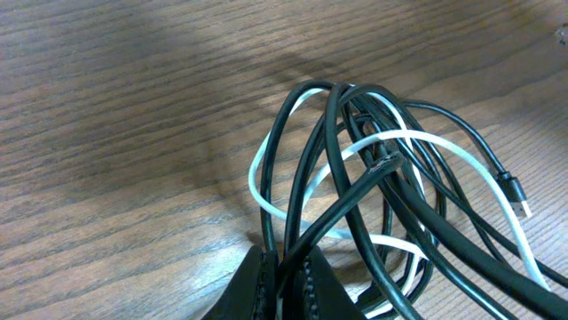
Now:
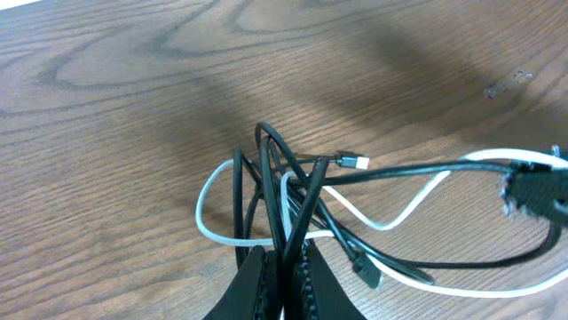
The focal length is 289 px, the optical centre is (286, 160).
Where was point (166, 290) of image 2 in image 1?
out of view
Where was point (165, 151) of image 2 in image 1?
[44, 98]
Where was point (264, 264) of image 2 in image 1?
on the gripper
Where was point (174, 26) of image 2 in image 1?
out of view
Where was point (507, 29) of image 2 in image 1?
out of view
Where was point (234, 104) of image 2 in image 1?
[181, 18]
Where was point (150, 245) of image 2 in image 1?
[16, 276]
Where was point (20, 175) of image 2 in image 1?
out of view
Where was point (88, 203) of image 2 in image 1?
out of view
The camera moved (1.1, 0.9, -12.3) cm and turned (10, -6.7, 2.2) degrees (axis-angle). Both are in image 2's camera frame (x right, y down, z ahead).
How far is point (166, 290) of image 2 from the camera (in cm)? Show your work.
Match in image 1: out of view, so can't triangulate
Depth by eye ≈ 26.0 cm
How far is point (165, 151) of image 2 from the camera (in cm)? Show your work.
Match in image 1: (44, 98)
Lens distortion: small
Corrected for the turn = (44, 98) rotated by (-10, 6.7, -2.2) degrees = (99, 160)
Parallax in x = 99 − 165 = -66 px
Pixels from centre = 99 − 286 = -187 px
Depth = (focal length × move right − pixels from centre × move ahead) ÷ parallax = (289 × 1.1 − (-187) × (-12.3)) ÷ (-66) = (317.9 − 2300.1) ÷ (-66) = -1982.2 ÷ (-66) = 30.0 cm
